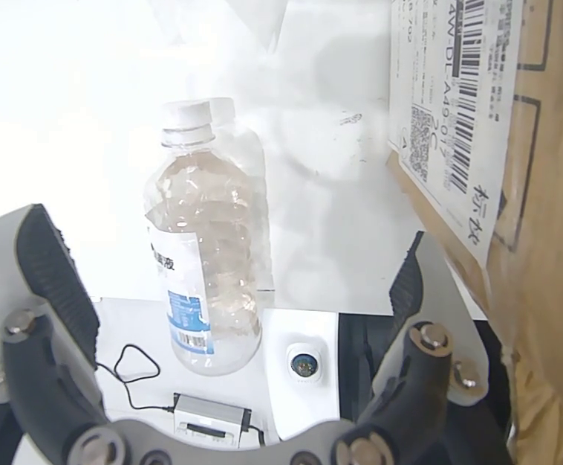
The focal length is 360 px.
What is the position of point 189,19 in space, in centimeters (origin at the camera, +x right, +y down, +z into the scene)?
(-5.5, -12.8, 20.2)

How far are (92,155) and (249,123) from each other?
0.400ft

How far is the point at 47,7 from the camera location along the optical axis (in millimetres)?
201

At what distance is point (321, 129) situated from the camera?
22.7cm

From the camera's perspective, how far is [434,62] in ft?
0.406

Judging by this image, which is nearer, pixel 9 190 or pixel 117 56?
pixel 117 56

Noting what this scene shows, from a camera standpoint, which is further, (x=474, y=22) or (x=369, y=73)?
(x=369, y=73)

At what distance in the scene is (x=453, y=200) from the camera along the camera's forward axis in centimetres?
11.7

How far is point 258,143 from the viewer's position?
0.234m

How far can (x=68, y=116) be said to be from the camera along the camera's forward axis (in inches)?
9.17

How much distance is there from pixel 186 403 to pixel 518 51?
1358 mm

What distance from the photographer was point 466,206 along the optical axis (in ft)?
0.353

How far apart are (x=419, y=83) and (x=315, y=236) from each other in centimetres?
13.6

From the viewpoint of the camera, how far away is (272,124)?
8.95 inches

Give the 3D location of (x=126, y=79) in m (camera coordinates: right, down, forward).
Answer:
(-0.102, -0.102, 0.219)

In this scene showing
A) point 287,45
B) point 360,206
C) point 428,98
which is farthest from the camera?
point 360,206

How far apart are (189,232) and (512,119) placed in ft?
0.517

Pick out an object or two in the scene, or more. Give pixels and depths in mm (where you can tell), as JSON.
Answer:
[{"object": "white shipping label", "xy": [462, 68], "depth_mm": 101}, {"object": "clear ribbed plastic bottle", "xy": [206, 208]}]
